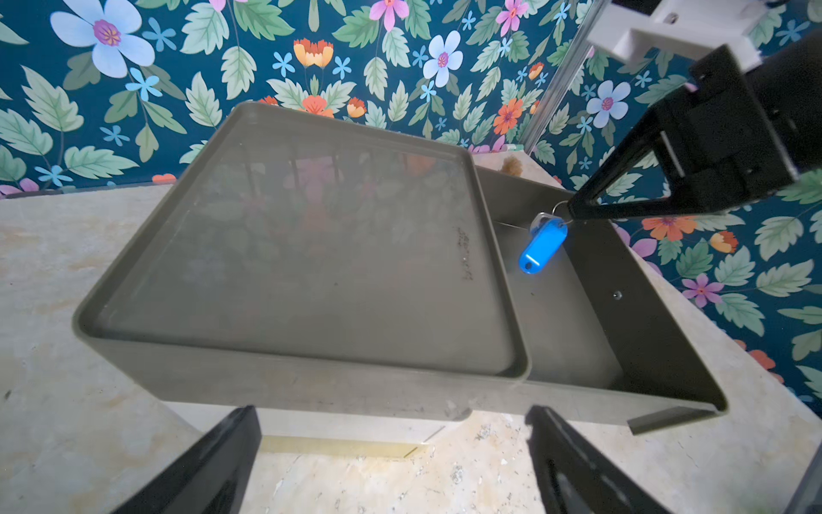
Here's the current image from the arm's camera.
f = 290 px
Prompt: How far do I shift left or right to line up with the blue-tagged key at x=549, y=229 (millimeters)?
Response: right 127 millimeters

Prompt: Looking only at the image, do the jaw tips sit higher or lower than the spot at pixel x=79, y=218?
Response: lower

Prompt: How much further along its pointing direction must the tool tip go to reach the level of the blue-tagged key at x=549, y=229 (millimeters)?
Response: 162 millimeters

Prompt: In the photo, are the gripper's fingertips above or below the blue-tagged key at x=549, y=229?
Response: below

